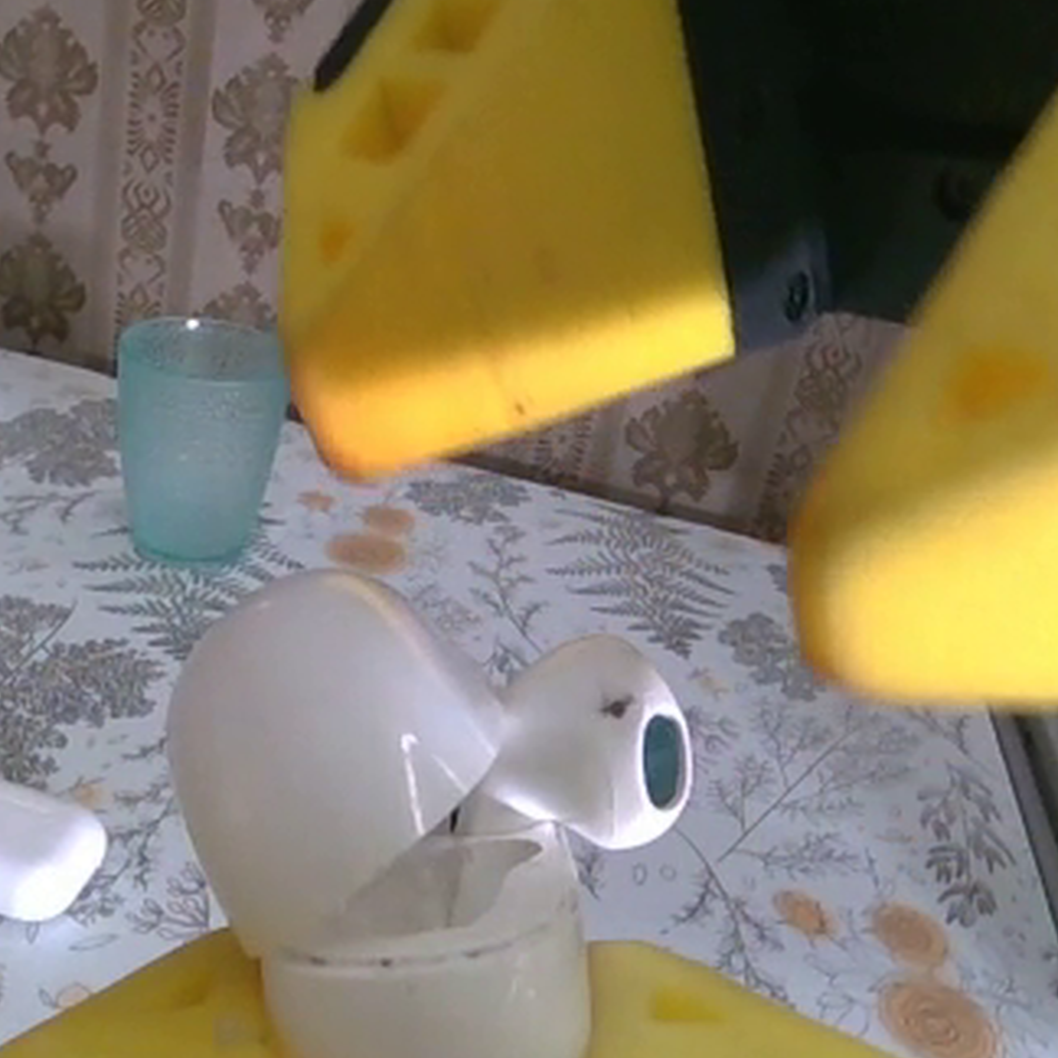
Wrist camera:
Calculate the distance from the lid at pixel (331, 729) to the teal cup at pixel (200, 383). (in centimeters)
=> 47.2 centimeters
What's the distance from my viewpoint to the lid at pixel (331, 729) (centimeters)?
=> 7.7 centimeters
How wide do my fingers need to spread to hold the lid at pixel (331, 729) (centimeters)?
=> 2.0 centimeters
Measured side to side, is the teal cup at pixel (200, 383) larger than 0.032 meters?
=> yes
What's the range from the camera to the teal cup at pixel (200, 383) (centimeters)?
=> 53.3 centimeters
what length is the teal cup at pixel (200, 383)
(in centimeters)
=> 11.1 centimeters
